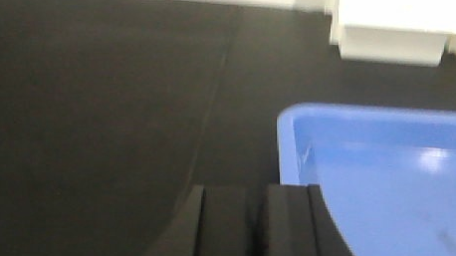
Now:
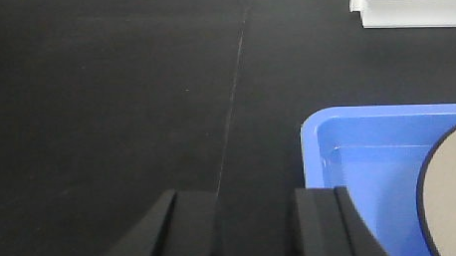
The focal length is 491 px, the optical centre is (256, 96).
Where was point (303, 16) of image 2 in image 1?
[285, 43]
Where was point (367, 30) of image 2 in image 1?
[345, 61]
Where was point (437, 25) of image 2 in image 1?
[409, 61]
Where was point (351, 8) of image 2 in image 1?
[331, 40]
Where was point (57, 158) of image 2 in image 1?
[33, 134]
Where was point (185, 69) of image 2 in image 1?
[169, 73]
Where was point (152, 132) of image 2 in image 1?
[131, 121]
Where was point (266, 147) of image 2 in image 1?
[242, 142]
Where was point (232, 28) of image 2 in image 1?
[217, 46]
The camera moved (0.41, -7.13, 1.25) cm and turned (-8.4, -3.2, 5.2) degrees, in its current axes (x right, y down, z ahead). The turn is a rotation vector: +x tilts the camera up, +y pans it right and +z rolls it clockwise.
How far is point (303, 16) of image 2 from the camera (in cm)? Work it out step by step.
In image 1: (285, 43)
Lens distortion: small
Corrected for the turn = (285, 43) rotated by (8.4, 3.2, -5.2) degrees = (305, -36)
Shift in y = -36 - 16 = -52 px
Pixels from centre = -36 - 96 = -132 px
Depth = (focal length * move down - pixels from centre * move ahead) / shift = (491 * (-7.13) - (-132) * 1.25) / (-52) = (-3500.83 - (-165)) / (-52) = -3335.83 / (-52) = 64.2 cm
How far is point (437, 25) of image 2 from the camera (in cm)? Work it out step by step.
In image 1: (409, 61)
Lens distortion: small
Corrected for the turn = (409, 61) rotated by (8.4, 3.2, -5.2) degrees = (436, -30)
Shift in y = -30 - 25 = -55 px
Pixels from centre = -30 - 96 = -126 px
Depth = (focal length * move down - pixels from centre * move ahead) / shift = (491 * (-7.13) - (-126) * 1.25) / (-55) = (-3500.83 - (-157.5)) / (-55) = -3343.33 / (-55) = 60.8 cm
